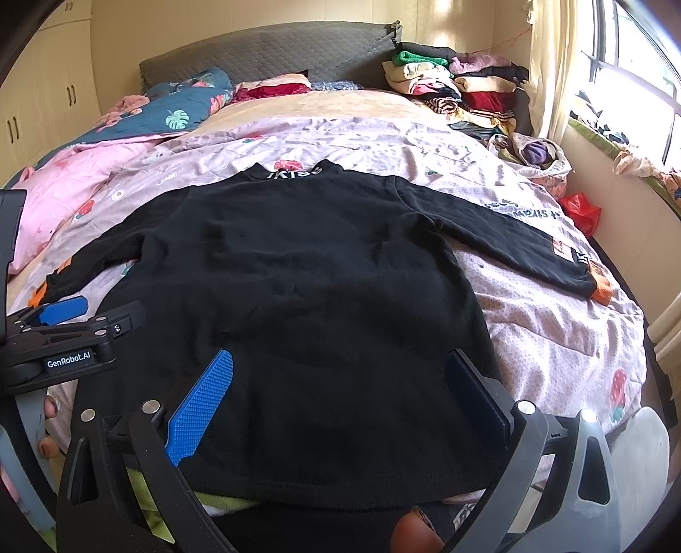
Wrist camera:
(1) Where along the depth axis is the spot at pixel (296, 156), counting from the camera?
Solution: 19.7 inches
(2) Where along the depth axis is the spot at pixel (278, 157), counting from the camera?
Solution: 19.4 inches
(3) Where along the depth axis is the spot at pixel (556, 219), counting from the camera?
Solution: 13.9 inches
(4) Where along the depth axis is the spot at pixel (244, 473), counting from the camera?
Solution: 5.6 inches
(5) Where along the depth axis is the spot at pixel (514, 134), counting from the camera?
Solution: 46.6 inches
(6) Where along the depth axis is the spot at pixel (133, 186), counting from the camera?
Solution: 18.0 inches
